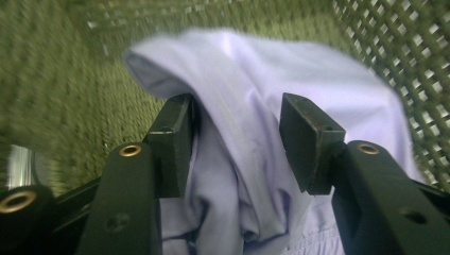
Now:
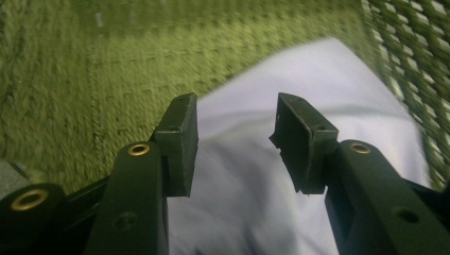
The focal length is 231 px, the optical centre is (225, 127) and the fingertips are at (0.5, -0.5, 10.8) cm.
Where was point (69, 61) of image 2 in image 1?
[80, 82]
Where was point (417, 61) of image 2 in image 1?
[385, 49]
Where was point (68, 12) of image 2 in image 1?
[79, 45]
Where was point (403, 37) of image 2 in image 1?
[370, 30]
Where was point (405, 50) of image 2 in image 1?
[375, 42]
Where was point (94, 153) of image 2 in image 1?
[104, 157]
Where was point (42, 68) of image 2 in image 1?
[57, 86]
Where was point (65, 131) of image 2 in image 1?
[76, 134]
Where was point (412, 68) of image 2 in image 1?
[382, 55]
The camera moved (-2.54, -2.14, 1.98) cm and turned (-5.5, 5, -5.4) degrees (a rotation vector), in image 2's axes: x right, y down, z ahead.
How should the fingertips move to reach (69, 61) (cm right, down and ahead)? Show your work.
Match in image 1: (80, 82)
Lens distortion: small
Without the rotation = (80, 82) rotated by (5.5, -5, 5.4) degrees = (52, 39)
Parallax in y = 39 − 61 = -22 px
Pixels from centre = 39 − 127 = -88 px
Depth = (focal length × move down − pixels from centre × move ahead) ÷ parallax = (231 × (-2.14) − (-88) × 1.98) ÷ (-22) = (-494.34 − (-174.24)) ÷ (-22) = -320.1 ÷ (-22) = 14.6 cm
Right of the camera = (x − centre x) × depth ÷ focal length = (69 − 225) × 14.6 ÷ 231 = -9.9 cm
Down from the camera = (y − centre y) × depth ÷ focal length = (61 − 127) × 14.6 ÷ 231 = -4.2 cm
From the fingertips = (right, down, depth) − fingertips = (-9.9, -4.2, 14.6) − (0.5, -0.5, 10.8) = (-10.4, -3.7, 3.8) cm
Is that point where the fingertips would close? no
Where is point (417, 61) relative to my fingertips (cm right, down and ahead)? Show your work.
Match in image 1: (385, 49)
Lens distortion: small
Without the rotation = (385, 49) rotated by (5.5, -5, 5.4) degrees = (369, 43)
Parallax in x = 369 − 417 = -48 px
Pixels from centre = 369 − 225 = 144 px
Depth = (focal length × move right − pixels from centre × move ahead) ÷ parallax = (231 × (-2.54) − 144 × 1.98) ÷ (-48) = (-586.74 − 285.12) ÷ (-48) = -871.86 ÷ (-48) = 18.2 cm
Right of the camera ≈ 15.3 cm
Down from the camera ≈ -5.3 cm
From the fingertips = (right, down, depth) − fingertips = (15.3, -5.3, 18.2) − (0.5, -0.5, 10.8) = (14.8, -4.8, 7.4) cm
Is that point where the fingertips would close? no
